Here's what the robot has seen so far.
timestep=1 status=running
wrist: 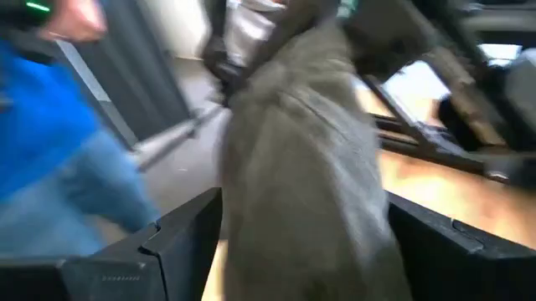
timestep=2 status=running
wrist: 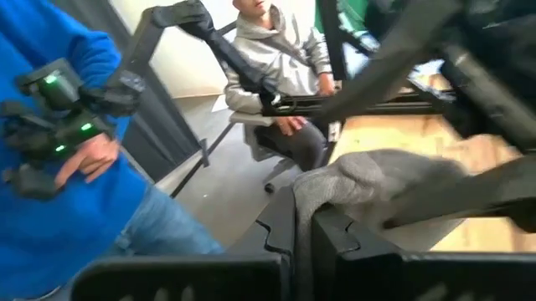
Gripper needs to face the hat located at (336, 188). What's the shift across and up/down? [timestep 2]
12 mm to the right, 9 mm up.
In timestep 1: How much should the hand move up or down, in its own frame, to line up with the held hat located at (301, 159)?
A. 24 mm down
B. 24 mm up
B. 24 mm up
